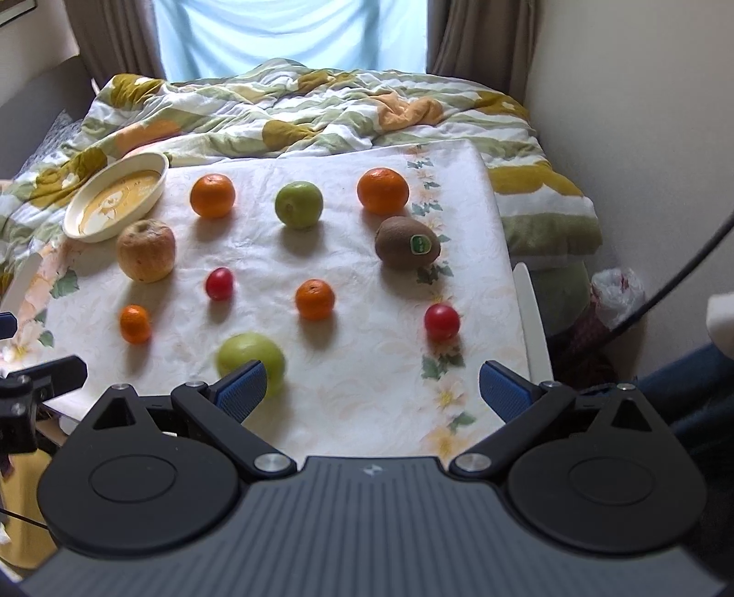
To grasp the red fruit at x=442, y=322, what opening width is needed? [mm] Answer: 29 millimeters.
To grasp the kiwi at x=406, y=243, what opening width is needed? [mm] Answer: 60 millimeters.
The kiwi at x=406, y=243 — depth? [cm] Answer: 30.5 centimeters.
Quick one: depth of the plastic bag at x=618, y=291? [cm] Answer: 62.4 centimeters.
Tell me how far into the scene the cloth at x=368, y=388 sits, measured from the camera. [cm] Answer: 25.7 centimeters.
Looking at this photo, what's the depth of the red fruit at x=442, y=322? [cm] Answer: 27.0 centimeters.
